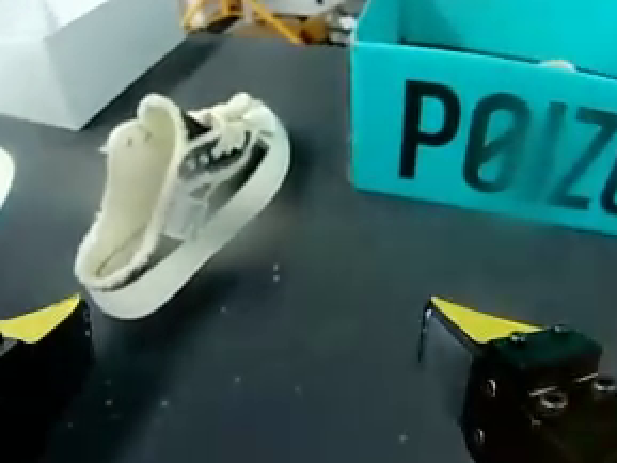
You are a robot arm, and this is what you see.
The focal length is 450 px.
Which is closest to the camera between the spot at (387, 67) and the spot at (434, 165)? Reply in plain English.
the spot at (387, 67)

please estimate depth for the spot at (291, 244)
No need to be exact. Reply in plain English.
Close to 40 cm.

At what distance from the camera does the spot at (361, 20) appear? No need to be exact. Reply in plain English.
36 cm from the camera.

